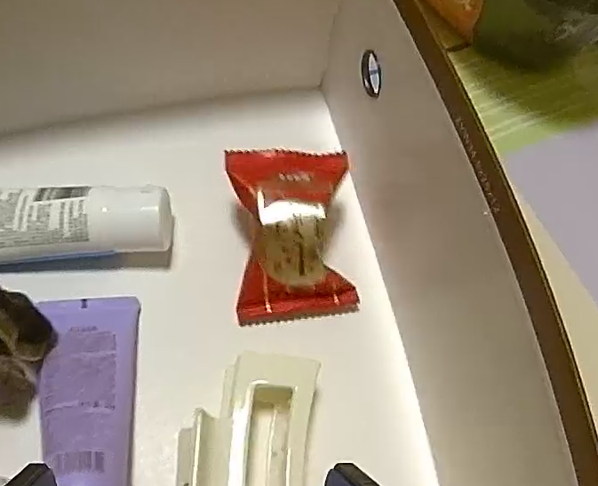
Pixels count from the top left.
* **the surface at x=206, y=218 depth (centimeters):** 29.0
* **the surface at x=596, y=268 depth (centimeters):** 29.1
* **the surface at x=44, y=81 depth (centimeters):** 27.0
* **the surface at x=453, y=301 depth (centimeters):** 22.2
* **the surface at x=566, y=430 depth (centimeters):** 16.0
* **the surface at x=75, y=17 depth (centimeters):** 24.4
